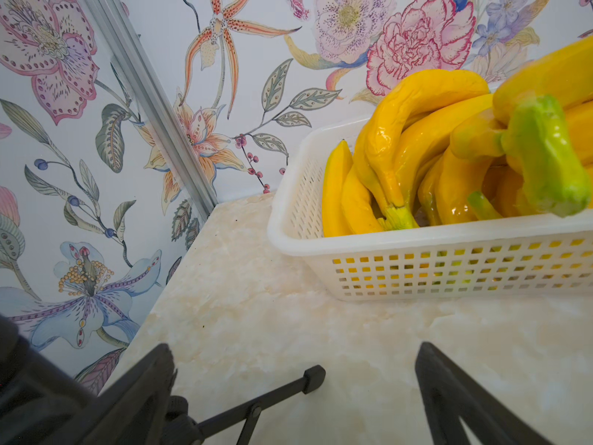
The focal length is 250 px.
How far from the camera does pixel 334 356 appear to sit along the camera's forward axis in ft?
0.715

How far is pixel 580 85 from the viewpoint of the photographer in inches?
5.46

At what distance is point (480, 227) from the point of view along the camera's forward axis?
14.2cm

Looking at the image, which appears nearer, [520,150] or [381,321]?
[520,150]

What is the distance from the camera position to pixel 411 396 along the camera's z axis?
181mm

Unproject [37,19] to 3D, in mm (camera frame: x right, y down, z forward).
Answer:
(-316, -232, 296)

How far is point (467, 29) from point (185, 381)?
55.2 centimetres

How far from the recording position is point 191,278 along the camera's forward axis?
0.358 meters

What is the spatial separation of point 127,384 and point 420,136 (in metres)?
0.253

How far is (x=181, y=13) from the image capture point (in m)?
0.382

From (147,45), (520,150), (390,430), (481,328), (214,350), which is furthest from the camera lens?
(147,45)

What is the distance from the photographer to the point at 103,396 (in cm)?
7.0

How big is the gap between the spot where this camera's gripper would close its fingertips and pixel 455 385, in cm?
5.2

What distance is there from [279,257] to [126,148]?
296 millimetres

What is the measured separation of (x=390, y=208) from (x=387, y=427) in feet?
0.484

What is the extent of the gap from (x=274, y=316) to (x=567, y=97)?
27.0cm

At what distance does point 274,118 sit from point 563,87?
38.7 centimetres

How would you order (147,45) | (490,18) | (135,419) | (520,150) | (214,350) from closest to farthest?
(135,419)
(520,150)
(214,350)
(490,18)
(147,45)

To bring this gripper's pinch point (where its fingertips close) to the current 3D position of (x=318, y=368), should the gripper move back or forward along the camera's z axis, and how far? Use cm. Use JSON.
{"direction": "forward", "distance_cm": 10.3}

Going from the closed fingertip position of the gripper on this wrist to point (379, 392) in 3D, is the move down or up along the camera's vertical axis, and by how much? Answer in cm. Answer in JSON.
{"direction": "down", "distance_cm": 7.0}

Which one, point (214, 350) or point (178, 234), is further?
point (178, 234)

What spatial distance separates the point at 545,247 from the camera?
0.513ft

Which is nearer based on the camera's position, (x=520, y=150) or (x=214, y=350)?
(x=520, y=150)

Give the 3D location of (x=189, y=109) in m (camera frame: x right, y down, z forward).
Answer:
(-0.201, -0.199, 0.463)

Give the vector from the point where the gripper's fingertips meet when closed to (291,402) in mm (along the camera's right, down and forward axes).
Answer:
(-4, 84, 103)

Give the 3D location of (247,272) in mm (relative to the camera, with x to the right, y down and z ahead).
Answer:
(-66, 61, 335)

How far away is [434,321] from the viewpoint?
21.6cm
